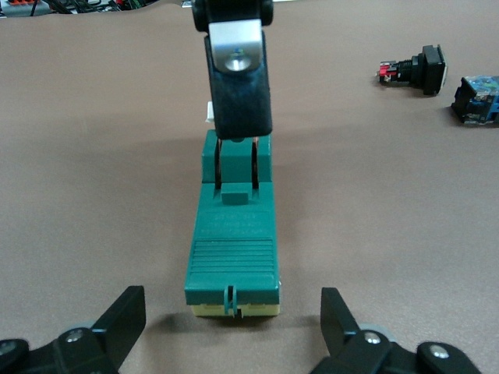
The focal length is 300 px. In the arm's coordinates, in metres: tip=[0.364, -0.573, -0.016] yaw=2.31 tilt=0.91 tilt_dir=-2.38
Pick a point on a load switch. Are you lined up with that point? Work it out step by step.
Load switch: pixel (234, 234)
Where the gripper would land, going straight down: (232, 304)
Error right in the image ≈ 0.003 m
Error up in the image ≈ 0.021 m
Image right, in the arm's axes = (cos(yaw), sin(yaw)) = (cos(2.31), sin(2.31)) = (-0.674, 0.739)
Image up, in the arm's axes = (-sin(yaw), cos(yaw)) = (-0.739, -0.674)
Move = error right × image right + error up × image up = 0.003 × (-0.674, 0.739) + 0.021 × (-0.739, -0.674) = (-0.018, -0.012) m
Target = tip + move = (0.364, -0.573) + (-0.018, -0.012) = (0.346, -0.585) m
Length of the move = √((-0.018)² + (-0.012)²) = 0.022 m
Lined up (within 0.02 m)? 0.022 ≥ 0.02, so no
